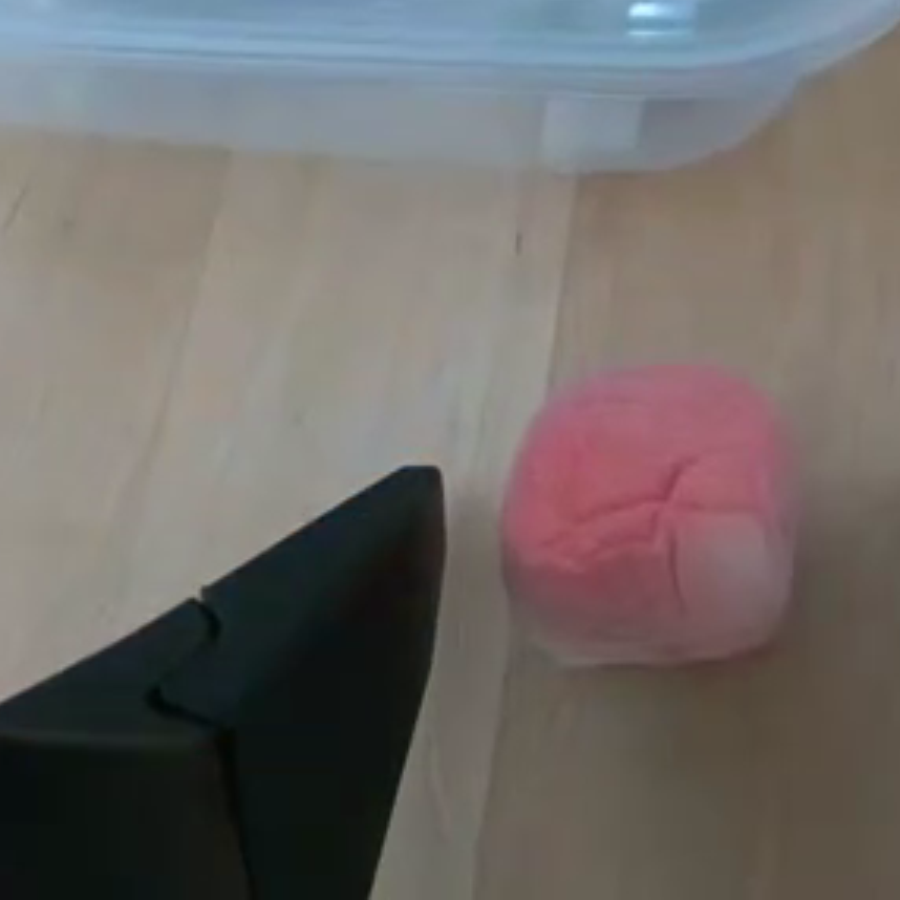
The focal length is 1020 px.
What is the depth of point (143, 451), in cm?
12.3
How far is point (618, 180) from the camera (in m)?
0.127
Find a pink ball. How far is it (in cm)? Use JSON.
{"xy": [649, 523], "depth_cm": 8.9}
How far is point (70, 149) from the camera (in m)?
0.138
